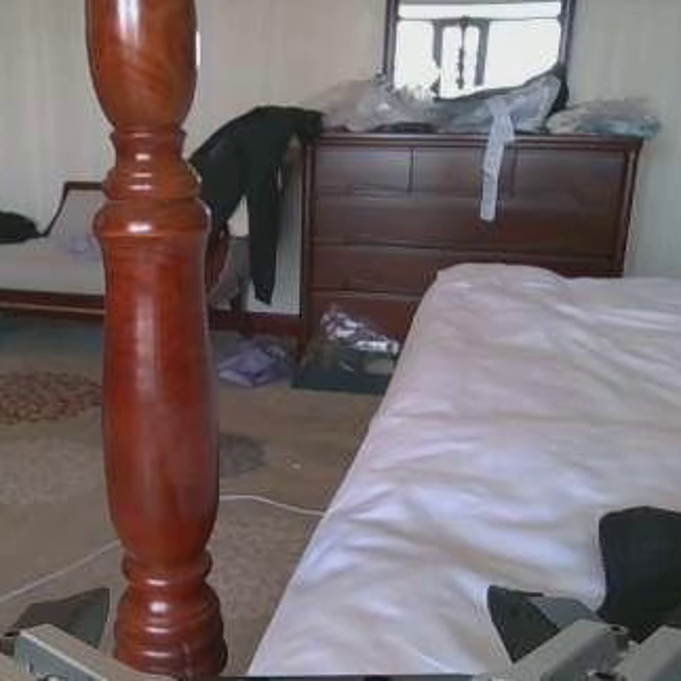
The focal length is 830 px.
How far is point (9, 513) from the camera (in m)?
2.008
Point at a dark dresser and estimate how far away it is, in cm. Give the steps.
Pixel: (391, 201)
Opposite edges: (304, 237), (627, 237)
Size in the image = 627 - 304 = 323 px
True size ≈ 114.6 cm
Depth = focal length * true size / size in the image = 830 * 114.6 / 323 = 294.5 cm
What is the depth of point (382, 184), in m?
3.034
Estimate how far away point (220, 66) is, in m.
3.506
